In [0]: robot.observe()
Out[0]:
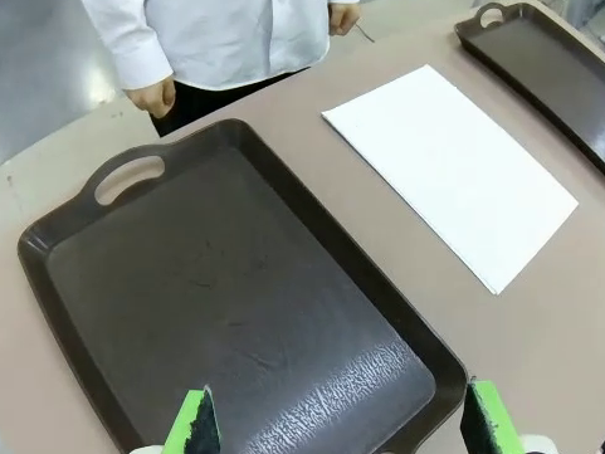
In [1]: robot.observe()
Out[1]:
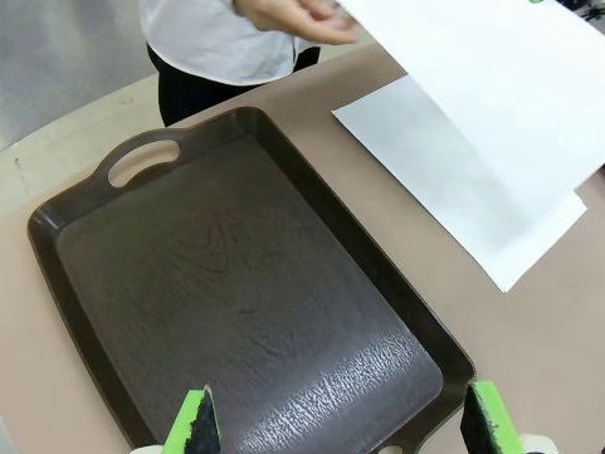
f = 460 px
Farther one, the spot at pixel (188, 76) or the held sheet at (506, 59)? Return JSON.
{"result": "spot at pixel (188, 76)"}
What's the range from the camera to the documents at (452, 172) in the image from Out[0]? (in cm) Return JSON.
{"result_cm": 54.1}
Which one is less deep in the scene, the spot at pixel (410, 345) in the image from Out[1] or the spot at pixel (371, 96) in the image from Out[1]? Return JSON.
{"result": "spot at pixel (410, 345) in the image from Out[1]"}
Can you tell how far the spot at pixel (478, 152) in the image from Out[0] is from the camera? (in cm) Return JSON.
{"result_cm": 56.4}
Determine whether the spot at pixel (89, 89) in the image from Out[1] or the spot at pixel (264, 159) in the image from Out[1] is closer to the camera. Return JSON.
{"result": "spot at pixel (264, 159) in the image from Out[1]"}
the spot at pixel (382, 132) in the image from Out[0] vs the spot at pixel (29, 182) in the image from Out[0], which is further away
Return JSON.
{"result": "spot at pixel (29, 182) in the image from Out[0]"}
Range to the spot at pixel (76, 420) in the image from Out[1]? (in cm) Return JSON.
{"result_cm": 35.2}
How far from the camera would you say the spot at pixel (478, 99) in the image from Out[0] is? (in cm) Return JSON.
{"result_cm": 61.9}
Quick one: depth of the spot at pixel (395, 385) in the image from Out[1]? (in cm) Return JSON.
{"result_cm": 39.5}
